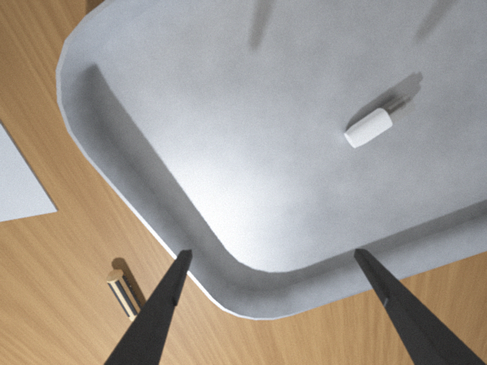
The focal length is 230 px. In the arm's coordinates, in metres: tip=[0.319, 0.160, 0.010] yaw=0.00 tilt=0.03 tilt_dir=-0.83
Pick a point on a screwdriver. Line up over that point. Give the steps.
Screwdriver: at (124, 293)
Where the gripper would land: (261, 185)
Offset right in the picture ≈ -0.125 m
Offset up in the picture ≈ -0.102 m
Picture right, in the arm's axes = (cos(yaw), sin(yaw)) = (cos(0.00), sin(0.00)) = (1.000, 0.000)
Picture up, in the arm's axes = (-sin(yaw), cos(yaw)) = (0.000, 1.000)
Move = offset right * picture right + offset up * picture up = -0.125 * (1.000, 0.000) + (-0.102) * (0.000, 1.000) = (-0.125, -0.102) m
Goal = tip + move = (0.319, 0.160) + (-0.125, -0.102) = (0.194, 0.058) m
Distance to move = sqrt((-0.125)^2 + (-0.102)^2) = 0.161 m
Lined up before moving (within 0.02 m)? 0.161 >= 0.02, so no
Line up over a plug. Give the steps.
Plug: at (380, 120)
Where the gripper would land: (261, 185)
Offset right in the picture ≈ 0.071 m
Offset up in the picture ≈ 0.049 m
Picture right, in the arm's axes = (cos(yaw), sin(yaw)) = (cos(0.00), sin(0.00)) = (1.000, 0.000)
Picture up, in the arm's axes = (-sin(yaw), cos(yaw)) = (0.000, 1.000)
Move = offset right * picture right + offset up * picture up = 0.071 * (1.000, 0.000) + 0.049 * (0.000, 1.000) = (0.071, 0.049) m
Goal = tip + move = (0.319, 0.160) + (0.071, 0.049) = (0.390, 0.209) m
Distance to move = sqrt(0.071^2 + 0.049^2) = 0.086 m
Lined up before moving (within 0.02 m)? 0.086 >= 0.02, so no
